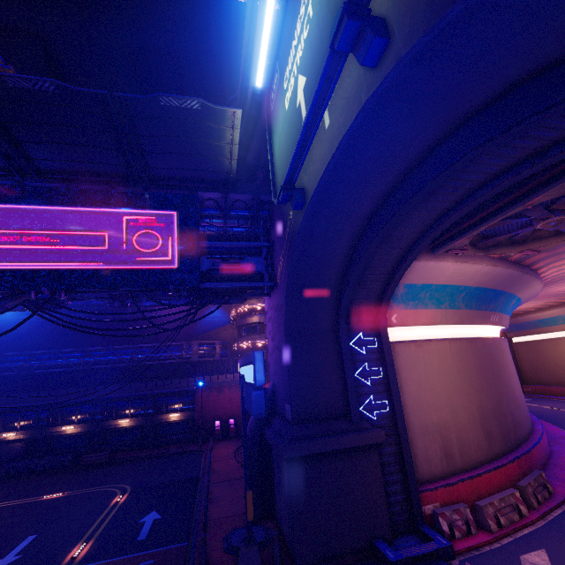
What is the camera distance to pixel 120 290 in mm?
13336

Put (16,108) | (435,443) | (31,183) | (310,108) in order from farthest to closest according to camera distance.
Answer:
(435,443)
(31,183)
(16,108)
(310,108)

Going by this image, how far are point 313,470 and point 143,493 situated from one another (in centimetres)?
1398

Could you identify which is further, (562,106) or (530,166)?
(530,166)

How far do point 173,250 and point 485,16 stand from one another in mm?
12187

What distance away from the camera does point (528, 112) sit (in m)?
5.16

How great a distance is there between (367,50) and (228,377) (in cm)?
3327

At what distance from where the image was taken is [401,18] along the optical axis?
4.66m

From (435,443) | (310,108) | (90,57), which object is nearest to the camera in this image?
(310,108)

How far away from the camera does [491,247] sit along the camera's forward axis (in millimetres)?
12359

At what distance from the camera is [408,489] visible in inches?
466

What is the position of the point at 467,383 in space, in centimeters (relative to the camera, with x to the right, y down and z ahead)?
(1027, 561, 1568)

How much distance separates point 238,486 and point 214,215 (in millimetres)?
16373

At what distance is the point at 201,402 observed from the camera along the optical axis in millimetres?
31609

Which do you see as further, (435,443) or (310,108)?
(435,443)

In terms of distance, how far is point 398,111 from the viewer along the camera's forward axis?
19.9 feet

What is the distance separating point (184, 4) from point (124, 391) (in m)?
72.5

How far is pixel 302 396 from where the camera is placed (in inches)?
480

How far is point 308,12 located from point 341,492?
15.6m

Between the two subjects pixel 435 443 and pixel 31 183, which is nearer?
pixel 31 183

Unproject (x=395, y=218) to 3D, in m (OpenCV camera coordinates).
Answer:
(3.67, -2.09, 9.21)

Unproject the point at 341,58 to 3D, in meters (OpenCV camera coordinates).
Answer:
(1.19, -4.55, 5.74)

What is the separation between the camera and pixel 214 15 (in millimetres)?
57688
